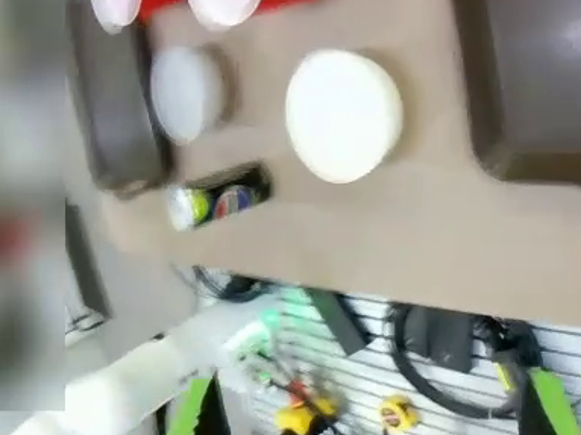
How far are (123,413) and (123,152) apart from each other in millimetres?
422

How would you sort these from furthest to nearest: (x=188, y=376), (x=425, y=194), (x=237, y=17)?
(x=188, y=376) → (x=425, y=194) → (x=237, y=17)

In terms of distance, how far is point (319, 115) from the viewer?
1.624 ft

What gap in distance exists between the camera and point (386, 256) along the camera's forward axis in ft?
1.787

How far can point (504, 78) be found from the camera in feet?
1.272

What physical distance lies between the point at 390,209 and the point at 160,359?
56.1 cm

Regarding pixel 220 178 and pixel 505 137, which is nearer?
pixel 505 137

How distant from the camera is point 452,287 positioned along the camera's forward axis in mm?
494

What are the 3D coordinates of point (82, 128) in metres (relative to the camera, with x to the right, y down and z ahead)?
(-0.391, -0.166, 0.975)

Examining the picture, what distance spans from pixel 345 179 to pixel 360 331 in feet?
1.332

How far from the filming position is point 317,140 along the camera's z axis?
0.500m

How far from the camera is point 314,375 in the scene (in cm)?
96.1

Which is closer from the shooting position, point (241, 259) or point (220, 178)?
point (220, 178)

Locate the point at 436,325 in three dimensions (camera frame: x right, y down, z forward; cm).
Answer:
(19.1, 14.3, 70.1)

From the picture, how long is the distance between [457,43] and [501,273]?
20.0 cm

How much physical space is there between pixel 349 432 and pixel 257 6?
2.549ft

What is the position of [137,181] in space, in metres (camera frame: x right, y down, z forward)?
(-0.249, -0.059, 0.869)

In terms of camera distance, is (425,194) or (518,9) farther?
(425,194)

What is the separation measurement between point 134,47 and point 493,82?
0.529m

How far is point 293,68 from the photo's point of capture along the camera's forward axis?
55.7 centimetres

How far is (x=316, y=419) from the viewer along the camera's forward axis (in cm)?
92.9

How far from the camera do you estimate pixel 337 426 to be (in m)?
0.966

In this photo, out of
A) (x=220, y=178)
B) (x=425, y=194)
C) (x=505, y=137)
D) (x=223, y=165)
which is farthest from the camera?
(x=223, y=165)
